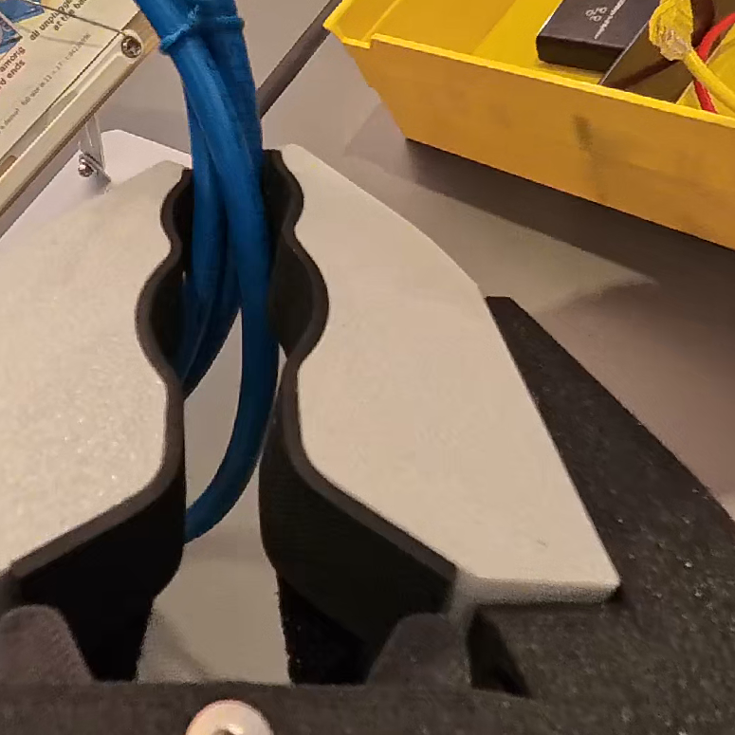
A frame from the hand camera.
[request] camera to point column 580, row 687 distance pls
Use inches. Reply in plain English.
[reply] The distance between the lens and point column 580, row 687 is 2.6 inches.
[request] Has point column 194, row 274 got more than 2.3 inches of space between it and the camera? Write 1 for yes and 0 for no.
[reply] 1
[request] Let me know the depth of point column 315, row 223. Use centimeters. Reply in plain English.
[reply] From the viewpoint of this photo, point column 315, row 223 is 10.6 centimeters away.
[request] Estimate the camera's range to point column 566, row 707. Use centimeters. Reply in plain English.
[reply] Seen from the camera, point column 566, row 707 lies at a depth of 6.5 centimeters.
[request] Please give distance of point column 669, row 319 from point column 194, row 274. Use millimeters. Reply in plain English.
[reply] Measured point to point, point column 669, row 319 and point column 194, row 274 are 304 millimeters apart.
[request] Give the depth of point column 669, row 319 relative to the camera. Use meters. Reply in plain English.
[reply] In this image, the depth of point column 669, row 319 is roughly 0.377 meters.
